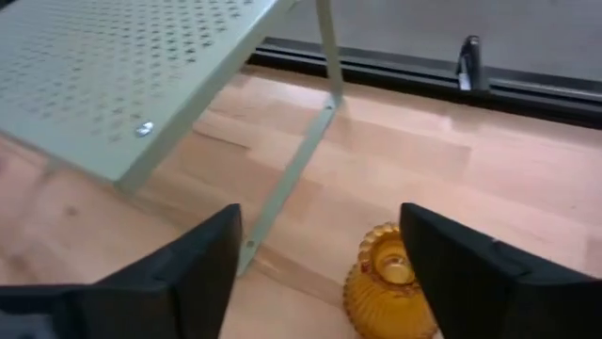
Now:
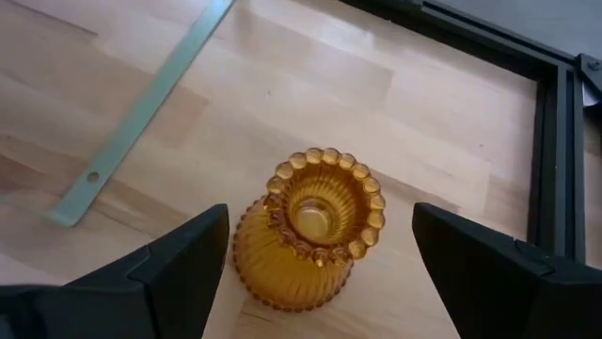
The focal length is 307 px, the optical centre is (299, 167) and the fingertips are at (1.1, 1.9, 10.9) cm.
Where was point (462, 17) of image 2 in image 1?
[533, 92]
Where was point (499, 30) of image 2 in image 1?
[574, 96]
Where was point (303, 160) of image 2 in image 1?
[382, 230]
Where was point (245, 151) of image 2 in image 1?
[349, 222]
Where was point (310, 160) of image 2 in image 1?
[387, 230]
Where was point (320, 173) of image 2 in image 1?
[395, 238]
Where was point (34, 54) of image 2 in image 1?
[215, 166]
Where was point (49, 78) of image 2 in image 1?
[224, 180]
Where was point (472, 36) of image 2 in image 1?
[547, 106]
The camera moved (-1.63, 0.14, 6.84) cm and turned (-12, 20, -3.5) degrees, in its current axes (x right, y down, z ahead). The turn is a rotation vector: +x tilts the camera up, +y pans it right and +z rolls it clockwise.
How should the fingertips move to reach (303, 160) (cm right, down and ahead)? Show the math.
In image 1: (382, 230)
Lens distortion: small
Corrected for the turn = (382, 230) rotated by (12, -20, 3.5) degrees = (270, 165)
Parallax in x = 270 - 303 = -33 px
Pixels from centre = 270 - 299 = -29 px
Depth = (focal length * move right - pixels from centre * move ahead) / parallax = (307 * (-1.63) - (-29) * 6.84) / (-33) = (-500.41 - (-198.36)) / (-33) = -302.05 / (-33) = 9.2 cm
Right of the camera = (x - centre x) * depth / focal length = (303 - 299) * 9.2 / 307 = 0.1 cm
Down from the camera = (y - centre y) * depth / focal length = (160 - 167) * 9.2 / 307 = -0.2 cm
From the fingertips = (right, down, depth) - fingertips = (0.1, -0.2, 9.2) - (1.1, 1.9, 10.9) = (-1.0, -2.1, -1.7) cm
Would the fingertips close on that exact spot? no
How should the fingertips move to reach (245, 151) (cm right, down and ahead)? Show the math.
In image 1: (349, 222)
Lens distortion: small
Corrected for the turn = (349, 222) rotated by (12, -20, 3.5) degrees = (239, 156)
Parallax in x = 239 - 245 = -6 px, too small to triangulate
Depth: about 19.7 cm
Right of the camera = (x - centre x) * depth / focal length = (245 - 299) * 19.7 / 307 = -3.5 cm
Down from the camera = (y - centre y) * depth / focal length = (151 - 167) * 19.7 / 307 = -1.0 cm
From the fingertips = (right, down, depth) - fingertips = (-3.5, -1.0, 19.7) - (1.1, 1.9, 10.9) = (-4.6, -2.9, 8.8) cm
Would the fingertips close on that exact spot? no
